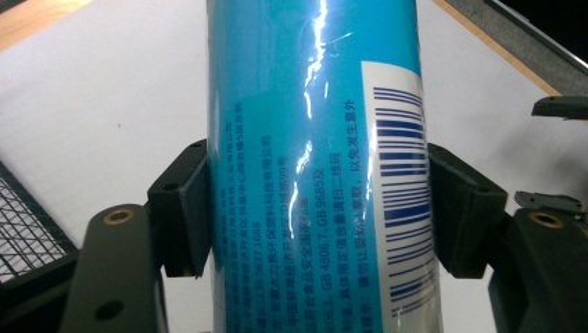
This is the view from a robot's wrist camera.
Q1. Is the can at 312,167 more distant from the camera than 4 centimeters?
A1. yep

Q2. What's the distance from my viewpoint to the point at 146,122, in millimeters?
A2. around 273 millimeters

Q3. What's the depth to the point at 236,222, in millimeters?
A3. around 73 millimeters

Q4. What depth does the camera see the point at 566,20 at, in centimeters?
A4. around 114.1 centimeters

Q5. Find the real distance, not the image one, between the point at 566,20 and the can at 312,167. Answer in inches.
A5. around 62.6 inches

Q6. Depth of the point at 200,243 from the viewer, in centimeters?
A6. around 8.3 centimeters

